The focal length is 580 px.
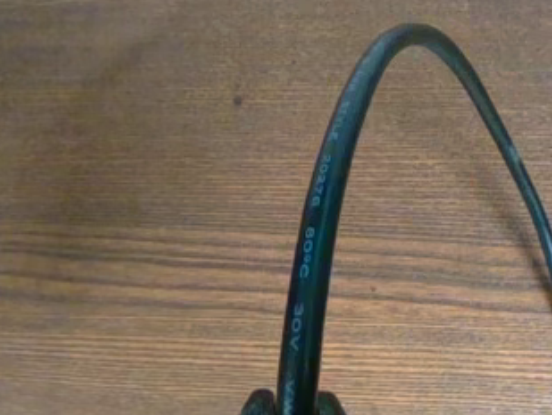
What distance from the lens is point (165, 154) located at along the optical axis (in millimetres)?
292

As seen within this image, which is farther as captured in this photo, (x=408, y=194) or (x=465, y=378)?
(x=408, y=194)

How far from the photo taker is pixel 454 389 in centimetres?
24.1

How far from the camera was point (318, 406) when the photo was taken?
85 mm

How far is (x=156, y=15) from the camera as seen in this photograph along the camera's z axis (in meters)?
0.32

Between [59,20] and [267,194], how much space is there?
0.516 ft

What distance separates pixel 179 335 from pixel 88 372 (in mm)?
46

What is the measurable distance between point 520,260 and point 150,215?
0.17 m

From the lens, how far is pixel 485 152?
26.8cm

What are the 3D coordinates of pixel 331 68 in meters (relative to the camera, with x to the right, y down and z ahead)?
(0.028, -0.069, 0.291)

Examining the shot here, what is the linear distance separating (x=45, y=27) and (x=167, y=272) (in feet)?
0.52

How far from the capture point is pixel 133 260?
279 millimetres

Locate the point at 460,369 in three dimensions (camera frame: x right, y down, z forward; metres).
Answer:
(0.079, 0.069, 0.243)

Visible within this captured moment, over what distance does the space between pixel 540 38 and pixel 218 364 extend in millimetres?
218

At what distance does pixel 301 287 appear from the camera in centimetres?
8.9

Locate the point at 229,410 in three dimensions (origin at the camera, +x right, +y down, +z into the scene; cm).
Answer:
(-2.0, 8.9, 25.3)

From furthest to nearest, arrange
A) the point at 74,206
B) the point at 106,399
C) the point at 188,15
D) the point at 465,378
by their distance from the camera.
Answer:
the point at 188,15 → the point at 74,206 → the point at 106,399 → the point at 465,378

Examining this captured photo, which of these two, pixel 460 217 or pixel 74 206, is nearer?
pixel 460 217

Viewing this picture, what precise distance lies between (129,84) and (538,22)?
209 mm

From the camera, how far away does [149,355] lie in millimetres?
265

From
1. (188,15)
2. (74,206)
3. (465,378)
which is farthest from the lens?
(188,15)

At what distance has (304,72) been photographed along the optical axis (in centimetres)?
29.3

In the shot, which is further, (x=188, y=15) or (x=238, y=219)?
(x=188, y=15)
